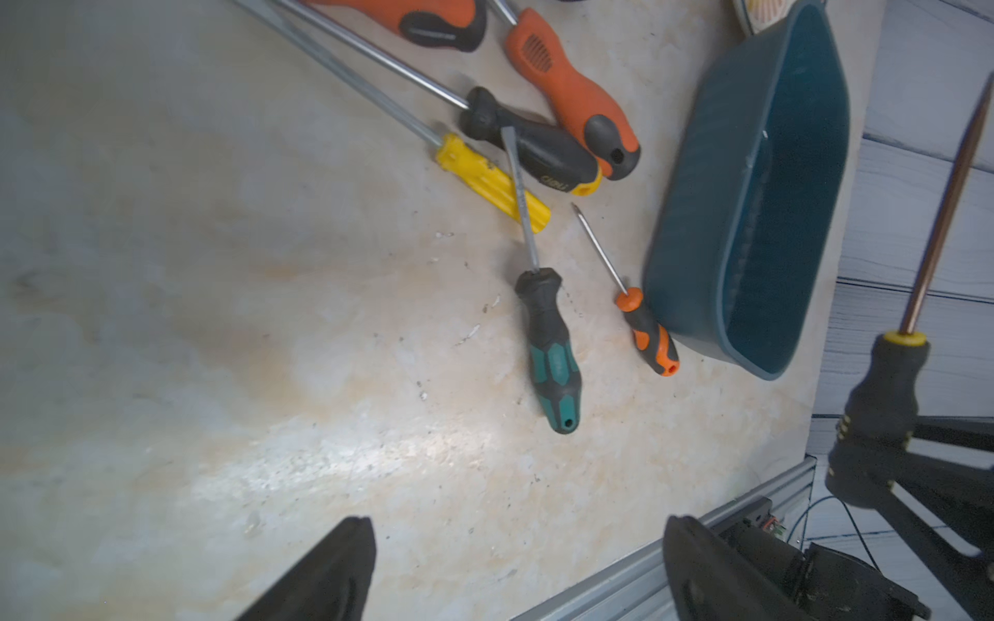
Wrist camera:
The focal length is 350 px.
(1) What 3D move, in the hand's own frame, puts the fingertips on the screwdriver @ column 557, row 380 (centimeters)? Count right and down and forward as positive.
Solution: [3, 3, 10]
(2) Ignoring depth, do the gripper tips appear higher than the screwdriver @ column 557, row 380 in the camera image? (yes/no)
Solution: No.
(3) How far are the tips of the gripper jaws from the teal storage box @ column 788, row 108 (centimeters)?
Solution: 43
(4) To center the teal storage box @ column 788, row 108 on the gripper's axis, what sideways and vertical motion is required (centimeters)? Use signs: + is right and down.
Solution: [26, -11]
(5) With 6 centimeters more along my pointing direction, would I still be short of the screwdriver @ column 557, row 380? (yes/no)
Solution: Yes.
